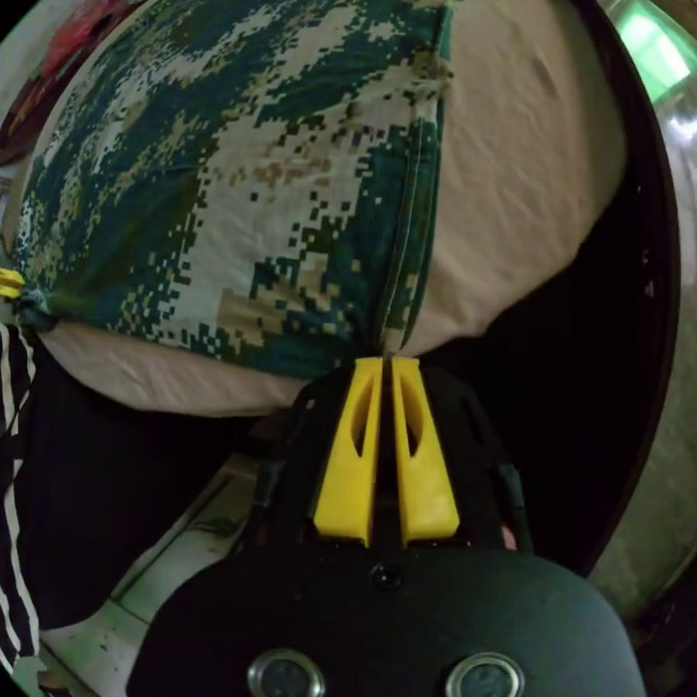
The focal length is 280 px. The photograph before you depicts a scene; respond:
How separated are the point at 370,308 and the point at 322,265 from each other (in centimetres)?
4.7

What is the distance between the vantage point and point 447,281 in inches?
7.44

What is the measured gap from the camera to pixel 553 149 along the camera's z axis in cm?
16.3

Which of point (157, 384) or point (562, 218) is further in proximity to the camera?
point (157, 384)

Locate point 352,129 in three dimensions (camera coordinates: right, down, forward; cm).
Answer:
(-0.2, -17.4, 18.4)

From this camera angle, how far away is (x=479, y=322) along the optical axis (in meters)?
0.193

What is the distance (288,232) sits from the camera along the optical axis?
19.9 cm

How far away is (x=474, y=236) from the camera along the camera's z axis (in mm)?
182

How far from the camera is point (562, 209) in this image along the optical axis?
0.169m

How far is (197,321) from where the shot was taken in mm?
219

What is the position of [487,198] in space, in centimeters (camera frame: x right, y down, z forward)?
(10.1, -11.5, 17.8)

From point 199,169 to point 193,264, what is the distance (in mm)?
91

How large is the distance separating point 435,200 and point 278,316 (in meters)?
0.142

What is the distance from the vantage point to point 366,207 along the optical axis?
18.8cm

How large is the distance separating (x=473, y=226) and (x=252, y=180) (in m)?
0.177

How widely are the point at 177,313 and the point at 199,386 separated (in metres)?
0.066

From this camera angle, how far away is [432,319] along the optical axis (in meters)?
0.195

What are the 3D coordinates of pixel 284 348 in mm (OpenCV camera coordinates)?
(-49, 0, 210)

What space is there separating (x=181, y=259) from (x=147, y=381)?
4.79 inches
